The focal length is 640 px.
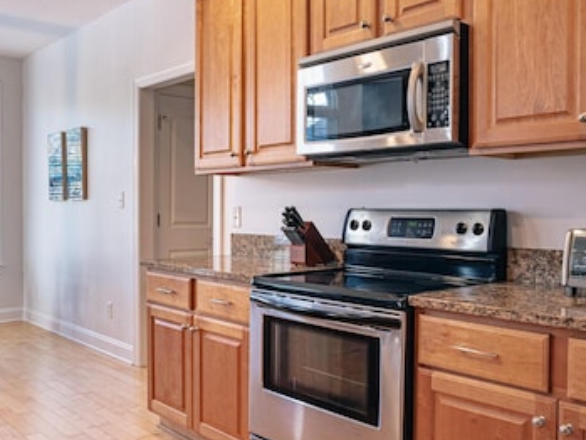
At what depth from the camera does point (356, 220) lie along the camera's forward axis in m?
2.89

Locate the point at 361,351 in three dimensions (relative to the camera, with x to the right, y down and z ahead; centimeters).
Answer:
(23, 44, 213)

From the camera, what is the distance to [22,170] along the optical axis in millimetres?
6328

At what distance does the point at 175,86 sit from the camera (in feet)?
15.9

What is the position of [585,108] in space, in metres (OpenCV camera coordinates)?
(0.86, -0.33, 1.93)

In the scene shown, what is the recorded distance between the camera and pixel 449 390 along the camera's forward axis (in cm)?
194

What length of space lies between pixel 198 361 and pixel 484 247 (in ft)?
4.45

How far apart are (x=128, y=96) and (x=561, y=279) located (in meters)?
3.47

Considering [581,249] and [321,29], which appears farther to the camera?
[321,29]

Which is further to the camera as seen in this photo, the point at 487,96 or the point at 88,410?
the point at 88,410

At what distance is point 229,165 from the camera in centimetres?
318

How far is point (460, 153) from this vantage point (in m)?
2.39

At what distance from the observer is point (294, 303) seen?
2342mm

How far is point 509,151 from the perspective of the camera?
7.04 ft

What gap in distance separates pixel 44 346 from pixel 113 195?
1.45m

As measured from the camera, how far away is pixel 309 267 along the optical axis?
2905mm

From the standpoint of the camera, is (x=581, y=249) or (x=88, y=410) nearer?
(x=581, y=249)

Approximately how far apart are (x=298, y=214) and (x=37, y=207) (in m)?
3.88

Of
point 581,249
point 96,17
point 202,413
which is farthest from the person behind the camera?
point 96,17

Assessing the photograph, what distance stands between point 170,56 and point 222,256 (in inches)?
58.1

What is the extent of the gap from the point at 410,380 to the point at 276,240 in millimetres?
1533

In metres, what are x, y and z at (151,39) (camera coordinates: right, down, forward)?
(-0.99, -1.27, 4.44)

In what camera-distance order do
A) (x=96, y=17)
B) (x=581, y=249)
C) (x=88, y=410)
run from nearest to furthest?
(x=581, y=249), (x=88, y=410), (x=96, y=17)
